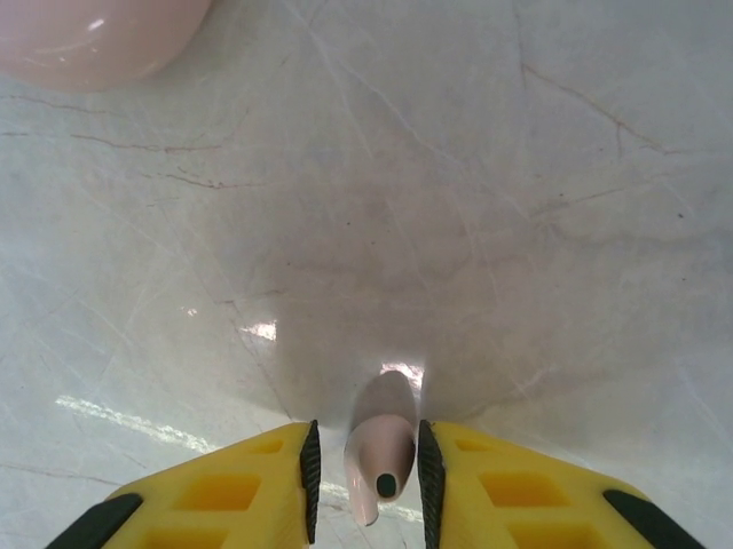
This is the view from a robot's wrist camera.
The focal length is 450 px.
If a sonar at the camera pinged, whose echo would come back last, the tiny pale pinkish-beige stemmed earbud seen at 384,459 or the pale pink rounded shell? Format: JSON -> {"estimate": "the tiny pale pinkish-beige stemmed earbud"}
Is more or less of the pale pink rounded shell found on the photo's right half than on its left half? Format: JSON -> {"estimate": "less"}
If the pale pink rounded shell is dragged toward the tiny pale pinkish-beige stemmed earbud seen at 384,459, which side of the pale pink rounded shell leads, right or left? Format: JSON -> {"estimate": "right"}
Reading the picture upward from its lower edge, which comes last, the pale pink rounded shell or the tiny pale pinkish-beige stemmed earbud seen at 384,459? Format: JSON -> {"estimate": "the pale pink rounded shell"}
